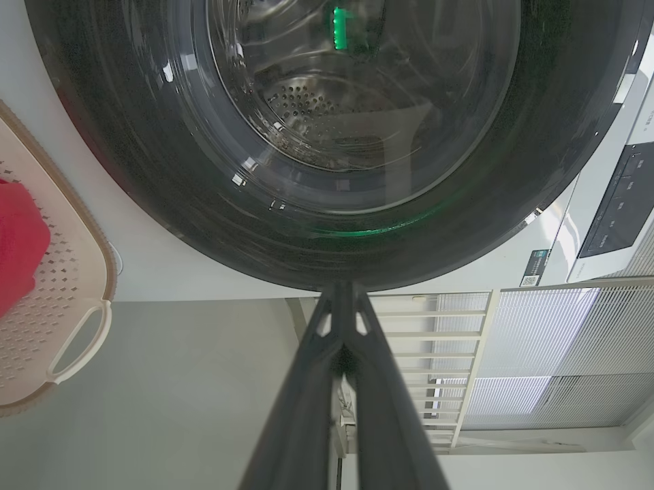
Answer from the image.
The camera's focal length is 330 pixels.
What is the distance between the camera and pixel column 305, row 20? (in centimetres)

31.7 cm.

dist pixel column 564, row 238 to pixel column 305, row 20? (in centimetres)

38.3 cm.

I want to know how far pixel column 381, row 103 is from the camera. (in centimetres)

34.7 cm.

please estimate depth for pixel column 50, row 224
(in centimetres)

40.1 cm.

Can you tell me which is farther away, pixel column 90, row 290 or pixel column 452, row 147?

Pixel column 90, row 290.

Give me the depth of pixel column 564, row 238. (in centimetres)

39.6 cm.

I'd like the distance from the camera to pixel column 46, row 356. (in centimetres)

39.2 cm.

